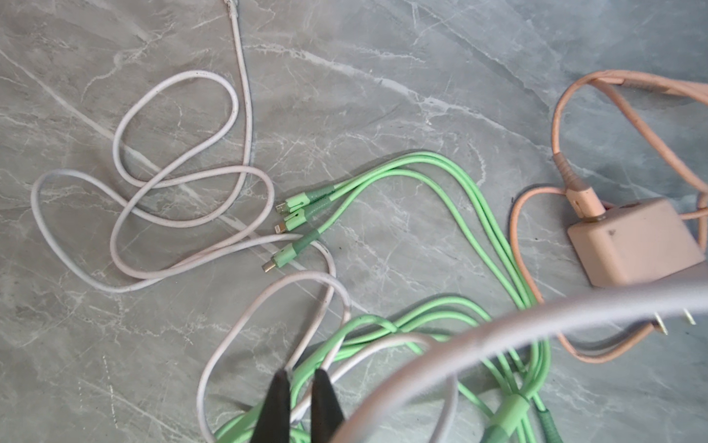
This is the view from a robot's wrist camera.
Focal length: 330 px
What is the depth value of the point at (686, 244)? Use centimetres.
~18.8 cm
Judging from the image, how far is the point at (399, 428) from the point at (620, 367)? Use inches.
~4.9 in
